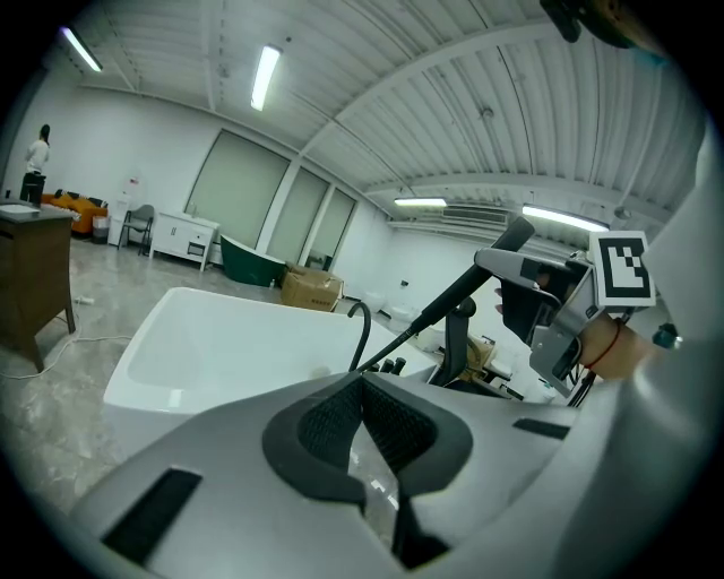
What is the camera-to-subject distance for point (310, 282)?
2674 millimetres

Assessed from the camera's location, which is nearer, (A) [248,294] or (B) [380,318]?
(A) [248,294]

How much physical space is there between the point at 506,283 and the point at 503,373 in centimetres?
159.1

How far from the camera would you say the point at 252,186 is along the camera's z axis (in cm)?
278.0

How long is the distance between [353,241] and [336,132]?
8.754 ft

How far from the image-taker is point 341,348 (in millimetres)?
1323

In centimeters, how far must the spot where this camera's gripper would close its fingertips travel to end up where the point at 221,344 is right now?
103.3

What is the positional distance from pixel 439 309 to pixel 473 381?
0.961 meters

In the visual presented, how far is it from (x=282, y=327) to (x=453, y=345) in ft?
3.718

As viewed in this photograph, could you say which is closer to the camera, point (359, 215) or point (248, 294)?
point (248, 294)

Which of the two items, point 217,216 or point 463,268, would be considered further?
point 463,268

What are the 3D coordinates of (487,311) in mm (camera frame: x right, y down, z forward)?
(2508, 439, 2971)

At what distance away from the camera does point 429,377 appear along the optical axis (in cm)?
111.1

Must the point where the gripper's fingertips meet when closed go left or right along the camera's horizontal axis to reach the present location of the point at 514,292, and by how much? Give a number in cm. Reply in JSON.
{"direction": "right", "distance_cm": 17.2}

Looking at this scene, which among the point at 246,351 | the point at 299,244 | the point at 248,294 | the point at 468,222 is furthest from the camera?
the point at 299,244

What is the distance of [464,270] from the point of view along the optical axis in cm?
344.6

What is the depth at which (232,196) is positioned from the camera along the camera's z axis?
2610 millimetres

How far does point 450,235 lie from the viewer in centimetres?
377.0

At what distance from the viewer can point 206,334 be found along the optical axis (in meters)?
0.708

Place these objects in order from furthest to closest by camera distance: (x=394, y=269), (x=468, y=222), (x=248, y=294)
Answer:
(x=394, y=269)
(x=468, y=222)
(x=248, y=294)

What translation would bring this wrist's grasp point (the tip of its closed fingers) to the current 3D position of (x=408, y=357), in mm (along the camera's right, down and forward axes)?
(310, 409, 979)

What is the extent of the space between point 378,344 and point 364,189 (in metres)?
4.002

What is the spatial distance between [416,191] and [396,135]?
143.1 centimetres

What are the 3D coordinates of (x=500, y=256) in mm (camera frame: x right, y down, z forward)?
(155, -38, 159)

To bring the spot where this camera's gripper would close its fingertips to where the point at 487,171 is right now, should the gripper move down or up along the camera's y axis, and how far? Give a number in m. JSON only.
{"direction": "up", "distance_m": 1.787}

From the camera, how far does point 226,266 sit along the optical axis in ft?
8.300

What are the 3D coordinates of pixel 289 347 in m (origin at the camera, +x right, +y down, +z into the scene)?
(-0.477, 0.381, 1.040)
